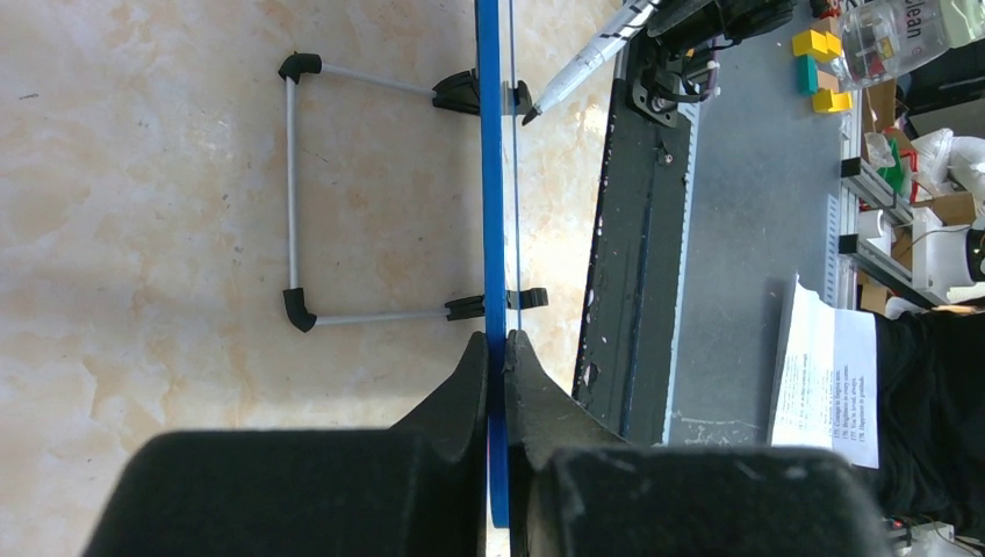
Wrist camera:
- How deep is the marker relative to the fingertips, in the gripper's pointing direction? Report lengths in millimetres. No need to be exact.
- 97 mm
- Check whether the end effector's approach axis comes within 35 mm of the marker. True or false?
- false
